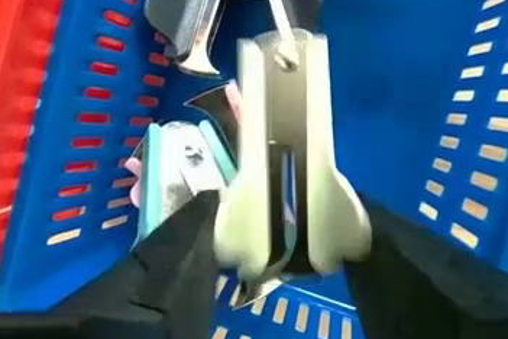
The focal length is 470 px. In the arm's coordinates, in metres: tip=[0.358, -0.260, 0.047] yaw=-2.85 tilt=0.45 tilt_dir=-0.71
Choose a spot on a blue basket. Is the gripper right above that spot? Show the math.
Blue basket: pixel (492, 84)
Where the gripper would land: (285, 207)
Error right in the picture ≈ 0.050 m
Error up in the picture ≈ 0.030 m
Picture right, in the arm's axes = (cos(yaw), sin(yaw)) = (cos(-2.85), sin(-2.85)) = (-0.958, -0.287)
Picture up, in the arm's axes = (-sin(yaw), cos(yaw)) = (0.287, -0.958)
Move = error right * picture right + error up * picture up = 0.050 * (-0.958, -0.287) + 0.030 * (0.287, -0.958) = (-0.039, -0.043) m
Goal = tip + move = (0.358, -0.260) + (-0.039, -0.043) = (0.319, -0.303) m
Distance to move = sqrt((-0.039)^2 + (-0.043)^2) = 0.058 m
Lined up (within 0.02 m)? 0.058 >= 0.02, so no
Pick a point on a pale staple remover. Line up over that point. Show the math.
Pale staple remover: pixel (277, 149)
Where the gripper would land: (285, 207)
Error right in the picture ≈ 0.000 m
Error up in the picture ≈ 0.014 m
Picture right, in the arm's axes = (cos(yaw), sin(yaw)) = (cos(-2.85), sin(-2.85)) = (-0.958, -0.287)
Picture up, in the arm's axes = (-sin(yaw), cos(yaw)) = (0.287, -0.958)
Move = error right * picture right + error up * picture up = 0.000 * (-0.958, -0.287) + 0.014 * (0.287, -0.958) = (0.004, -0.013) m
Goal = tip + move = (0.358, -0.260) + (0.004, -0.013) = (0.362, -0.273) m
Distance to move = sqrt(0.004^2 + (-0.013)^2) = 0.014 m
Lined up before the move (within 0.02 m)? 0.014 < 0.02, so yes
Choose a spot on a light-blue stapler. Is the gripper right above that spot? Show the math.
Light-blue stapler: pixel (181, 162)
Where the gripper would land: (285, 207)
Error right in the picture ≈ -0.033 m
Error up in the picture ≈ 0.009 m
Picture right, in the arm's axes = (cos(yaw), sin(yaw)) = (cos(-2.85), sin(-2.85)) = (-0.958, -0.287)
Picture up, in the arm's axes = (-sin(yaw), cos(yaw)) = (0.287, -0.958)
Move = error right * picture right + error up * picture up = -0.033 * (-0.958, -0.287) + 0.009 * (0.287, -0.958) = (0.034, 0.001) m
Goal = tip + move = (0.358, -0.260) + (0.034, 0.001) = (0.392, -0.259) m
Distance to move = sqrt(0.034^2 + 0.001^2) = 0.034 m
Lined up (within 0.02 m)? 0.034 >= 0.02, so no
